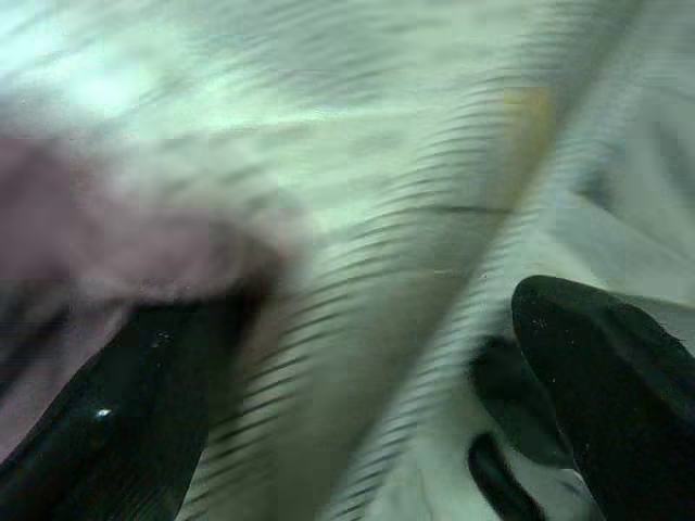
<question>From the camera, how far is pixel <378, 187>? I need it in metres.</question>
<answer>That's 0.129 metres.</answer>
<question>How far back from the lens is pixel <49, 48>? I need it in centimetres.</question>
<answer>Close to 15.0 centimetres.</answer>
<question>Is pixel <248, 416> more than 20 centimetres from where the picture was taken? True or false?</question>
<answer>False.</answer>
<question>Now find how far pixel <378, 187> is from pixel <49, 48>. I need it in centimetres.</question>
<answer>Just about 12.3 centimetres.</answer>
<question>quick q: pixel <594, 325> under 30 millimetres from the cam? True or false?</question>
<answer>False.</answer>
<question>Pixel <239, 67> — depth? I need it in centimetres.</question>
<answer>It's about 14.9 centimetres away.</answer>
